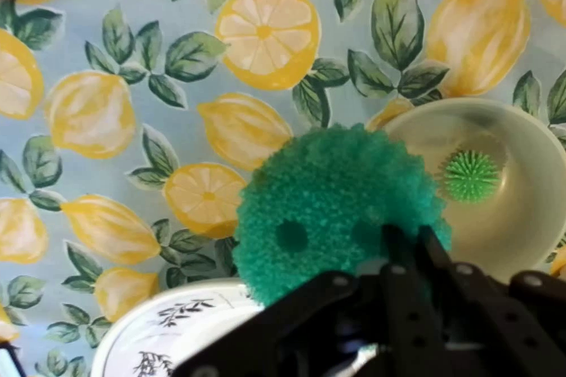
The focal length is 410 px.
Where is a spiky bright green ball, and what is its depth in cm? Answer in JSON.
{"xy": [470, 177], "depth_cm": 31.7}
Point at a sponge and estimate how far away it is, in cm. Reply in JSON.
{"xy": [322, 191], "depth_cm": 16.5}
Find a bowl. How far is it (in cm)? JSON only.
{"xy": [537, 186], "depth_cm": 30.5}
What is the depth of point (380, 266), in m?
0.138
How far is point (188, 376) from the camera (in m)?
0.083
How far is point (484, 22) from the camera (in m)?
0.287
